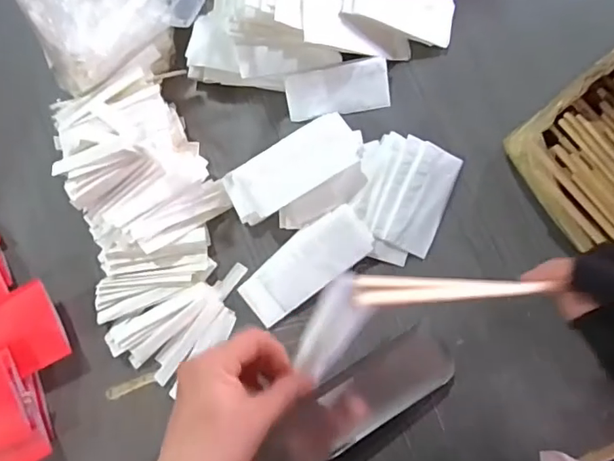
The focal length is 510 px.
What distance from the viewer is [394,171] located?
46.7cm

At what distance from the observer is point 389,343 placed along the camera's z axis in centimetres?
45.3

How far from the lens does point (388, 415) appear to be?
0.44 meters

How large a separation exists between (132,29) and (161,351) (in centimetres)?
28.4

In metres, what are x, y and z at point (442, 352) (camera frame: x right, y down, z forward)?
(0.119, 0.107, 0.450)

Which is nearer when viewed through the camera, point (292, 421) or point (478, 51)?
point (292, 421)

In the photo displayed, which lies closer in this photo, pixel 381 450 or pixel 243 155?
pixel 381 450

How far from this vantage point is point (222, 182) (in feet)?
1.55

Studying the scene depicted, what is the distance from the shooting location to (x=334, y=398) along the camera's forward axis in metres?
0.44

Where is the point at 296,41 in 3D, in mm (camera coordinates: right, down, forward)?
(-9, -172, 468)

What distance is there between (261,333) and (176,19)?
27.7cm

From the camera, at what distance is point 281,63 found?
469 millimetres

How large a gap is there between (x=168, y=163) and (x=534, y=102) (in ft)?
1.09

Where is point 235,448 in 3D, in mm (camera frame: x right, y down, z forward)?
(-47, 143, 337)

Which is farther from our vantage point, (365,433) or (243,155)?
(243,155)

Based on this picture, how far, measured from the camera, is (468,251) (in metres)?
0.47

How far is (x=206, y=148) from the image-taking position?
0.50 metres

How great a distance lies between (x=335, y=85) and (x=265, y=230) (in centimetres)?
15.1

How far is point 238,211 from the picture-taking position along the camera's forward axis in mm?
469

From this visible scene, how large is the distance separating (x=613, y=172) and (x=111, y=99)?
0.43 meters

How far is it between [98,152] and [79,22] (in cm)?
10.9
